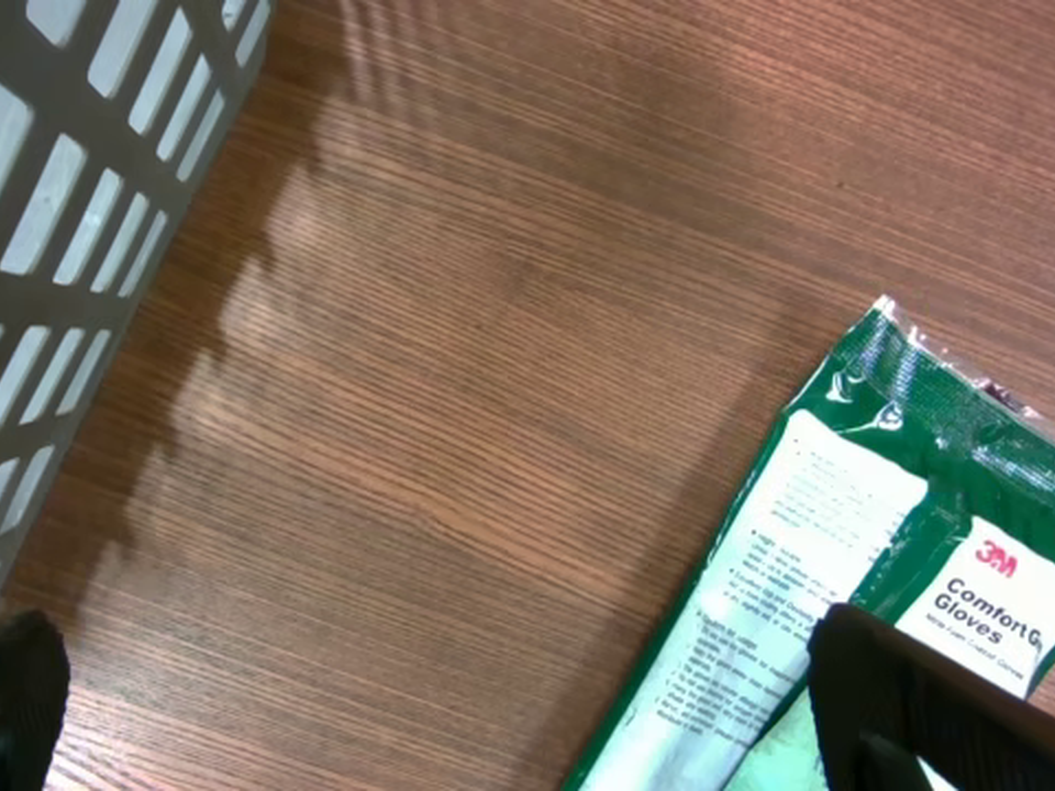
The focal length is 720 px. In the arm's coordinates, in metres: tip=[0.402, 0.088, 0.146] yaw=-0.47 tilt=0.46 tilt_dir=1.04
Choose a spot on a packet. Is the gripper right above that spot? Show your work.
Packet: pixel (917, 513)
Going straight down, the gripper lands at: (425, 495)
Offset right in the picture ≈ 0.170 m
Offset up in the picture ≈ -0.003 m
Picture right, in the arm's axes = (cos(yaw), sin(yaw)) = (cos(-0.47), sin(-0.47)) = (0.892, -0.453)
Picture up, in the arm's axes = (-sin(yaw), cos(yaw)) = (0.453, 0.892)
Move = offset right · picture right + offset up · picture up = 0.170 · (0.892, -0.453) + (-0.003) · (0.453, 0.892) = (0.150, -0.080) m
New position = tip + move = (0.402, 0.088) + (0.150, -0.080) = (0.552, 0.008) m
Length of the move = √(0.150² + (-0.080)²) = 0.170 m
Lined up (within 0.02 m)? 0.170 ≥ 0.02, so no
